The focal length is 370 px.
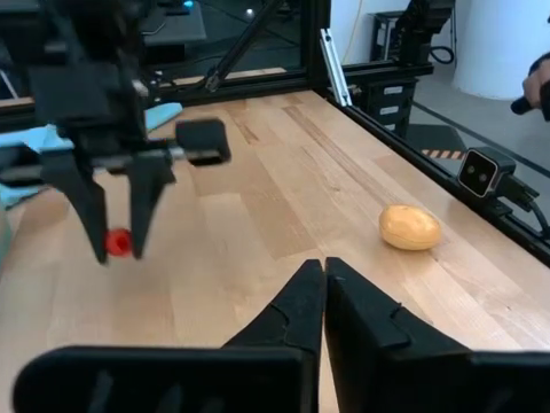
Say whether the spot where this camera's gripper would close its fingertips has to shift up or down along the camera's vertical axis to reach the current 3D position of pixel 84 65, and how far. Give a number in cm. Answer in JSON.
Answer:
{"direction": "up", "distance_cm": 11.2}

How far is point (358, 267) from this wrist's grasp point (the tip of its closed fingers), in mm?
237

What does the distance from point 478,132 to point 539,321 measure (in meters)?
2.716

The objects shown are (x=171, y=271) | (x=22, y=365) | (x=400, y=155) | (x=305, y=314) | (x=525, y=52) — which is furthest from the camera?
(x=525, y=52)

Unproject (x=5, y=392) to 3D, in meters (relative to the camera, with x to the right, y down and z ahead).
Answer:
(-0.178, 0.123, 0.248)

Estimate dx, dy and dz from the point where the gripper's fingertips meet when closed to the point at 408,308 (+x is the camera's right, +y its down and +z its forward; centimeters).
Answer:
(9.5, 6.2, 18.8)

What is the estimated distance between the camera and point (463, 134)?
2.577 m

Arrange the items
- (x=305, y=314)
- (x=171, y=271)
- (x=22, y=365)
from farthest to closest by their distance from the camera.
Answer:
(x=171, y=271) > (x=22, y=365) > (x=305, y=314)

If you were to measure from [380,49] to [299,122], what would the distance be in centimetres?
335.9

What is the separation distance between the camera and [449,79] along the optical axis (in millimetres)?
3434

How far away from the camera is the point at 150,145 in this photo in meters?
0.301

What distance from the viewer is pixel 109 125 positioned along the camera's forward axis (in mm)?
286

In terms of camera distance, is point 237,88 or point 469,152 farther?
point 237,88

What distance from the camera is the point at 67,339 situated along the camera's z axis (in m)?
0.281

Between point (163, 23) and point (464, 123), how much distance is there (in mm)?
2481

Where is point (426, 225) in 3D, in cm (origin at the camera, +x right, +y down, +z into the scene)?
(14.0, 1.7, 33.7)

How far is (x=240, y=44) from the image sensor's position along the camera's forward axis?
65.9 centimetres

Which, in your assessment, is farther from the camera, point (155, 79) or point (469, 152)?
point (155, 79)

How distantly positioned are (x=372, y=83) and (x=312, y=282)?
771 millimetres

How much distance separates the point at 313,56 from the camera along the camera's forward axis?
2.334 ft

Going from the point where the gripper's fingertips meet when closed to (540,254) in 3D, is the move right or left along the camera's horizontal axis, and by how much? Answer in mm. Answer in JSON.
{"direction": "right", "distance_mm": 244}

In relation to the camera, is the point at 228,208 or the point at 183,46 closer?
the point at 228,208

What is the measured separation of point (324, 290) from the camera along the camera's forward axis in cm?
8.5

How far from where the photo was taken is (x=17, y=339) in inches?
11.12

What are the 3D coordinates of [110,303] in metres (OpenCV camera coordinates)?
(-0.135, 0.080, 0.309)

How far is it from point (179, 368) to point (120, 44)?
314 millimetres

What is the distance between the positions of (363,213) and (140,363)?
1.264 ft
